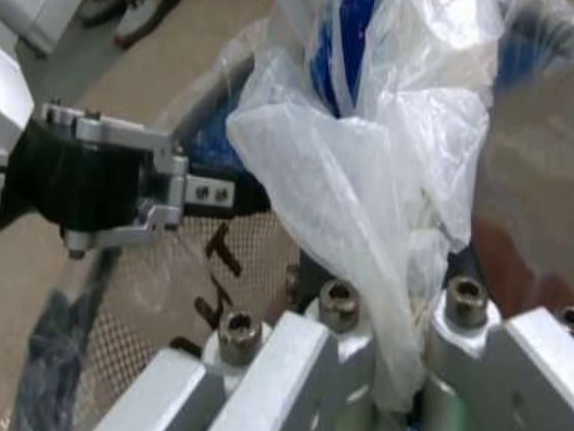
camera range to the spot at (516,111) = 7.7 inches
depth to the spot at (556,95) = 6.9 inches
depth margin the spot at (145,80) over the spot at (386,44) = 48.2 inches
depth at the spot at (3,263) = 38.0 inches
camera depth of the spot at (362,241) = 3.7 inches
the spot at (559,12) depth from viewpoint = 6.8 inches
